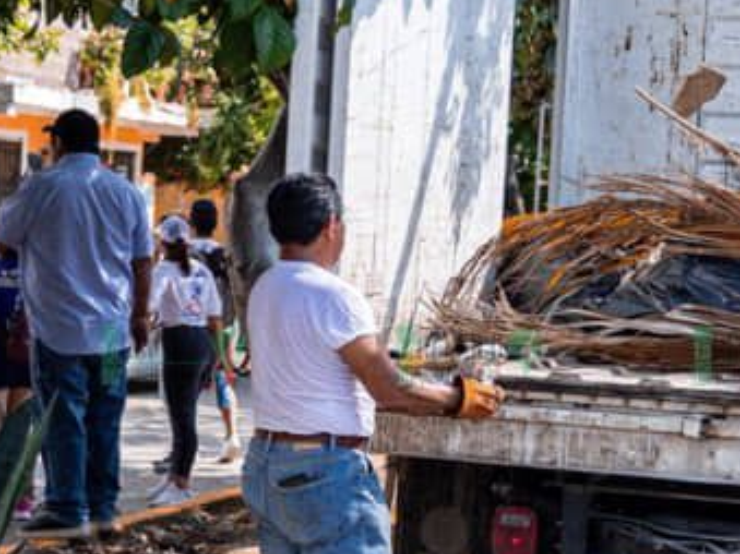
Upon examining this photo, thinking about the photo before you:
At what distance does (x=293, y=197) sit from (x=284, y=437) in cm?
63

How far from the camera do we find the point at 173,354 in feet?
36.2

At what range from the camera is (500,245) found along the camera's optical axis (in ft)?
25.8

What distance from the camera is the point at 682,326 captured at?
6.83m

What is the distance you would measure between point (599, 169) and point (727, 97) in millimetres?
607

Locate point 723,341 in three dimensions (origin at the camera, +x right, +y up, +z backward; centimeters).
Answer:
(111, -20, -674)

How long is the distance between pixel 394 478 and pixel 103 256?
88.5 inches

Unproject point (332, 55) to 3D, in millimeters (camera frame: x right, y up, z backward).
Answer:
(-118, 698, -6771)

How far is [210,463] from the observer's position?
13.2m

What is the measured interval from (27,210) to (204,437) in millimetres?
6542

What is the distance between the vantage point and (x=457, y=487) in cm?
645

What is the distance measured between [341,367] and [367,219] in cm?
153

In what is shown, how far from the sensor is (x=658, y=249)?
292 inches

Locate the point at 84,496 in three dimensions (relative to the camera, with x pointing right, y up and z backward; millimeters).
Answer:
(-1124, -862, -8358)

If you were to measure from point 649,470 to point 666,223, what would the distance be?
5.61ft

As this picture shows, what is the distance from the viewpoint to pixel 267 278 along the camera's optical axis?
223 inches

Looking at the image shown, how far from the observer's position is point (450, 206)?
7.85 m

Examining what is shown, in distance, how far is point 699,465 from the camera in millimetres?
5951
